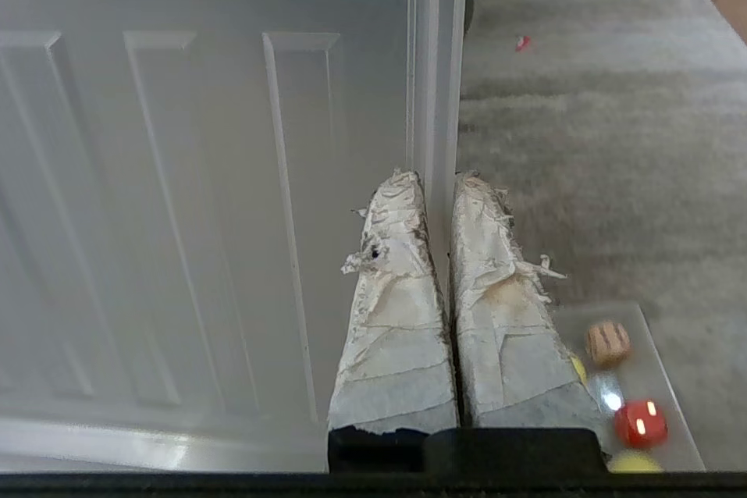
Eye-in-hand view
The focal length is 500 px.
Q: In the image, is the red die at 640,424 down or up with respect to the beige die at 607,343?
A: Down
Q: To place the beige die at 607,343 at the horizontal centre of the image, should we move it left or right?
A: Left
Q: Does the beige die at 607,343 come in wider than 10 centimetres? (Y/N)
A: N
